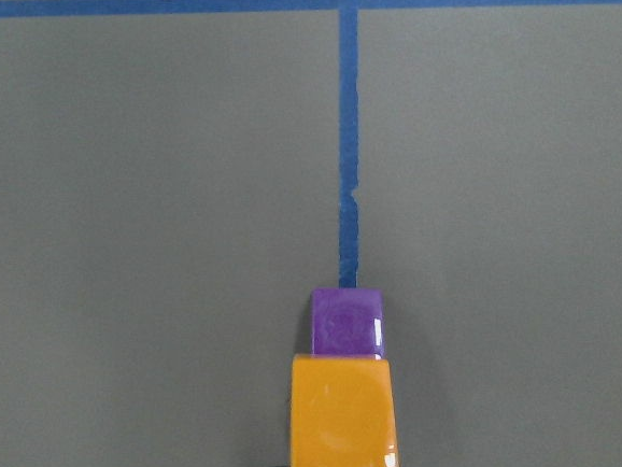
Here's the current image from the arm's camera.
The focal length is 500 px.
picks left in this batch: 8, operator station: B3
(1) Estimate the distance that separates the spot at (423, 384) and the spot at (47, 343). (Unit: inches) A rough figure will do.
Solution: 7
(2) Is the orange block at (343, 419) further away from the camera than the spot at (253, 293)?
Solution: No.
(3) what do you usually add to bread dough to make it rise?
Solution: Yeast
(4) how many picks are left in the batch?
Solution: 8 picks
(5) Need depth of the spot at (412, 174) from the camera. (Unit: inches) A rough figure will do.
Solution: 10
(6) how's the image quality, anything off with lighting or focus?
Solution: It's a bit soft and grainy with dim lighting, but the main shapes are easy to make out.
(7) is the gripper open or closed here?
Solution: Can't tell, the gripper's fingers aren't clearly visible in this shot.
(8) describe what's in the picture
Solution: An orange block sits in front of a purple block on a grey surface marked with blue lines.
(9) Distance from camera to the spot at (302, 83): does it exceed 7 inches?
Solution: Yes.
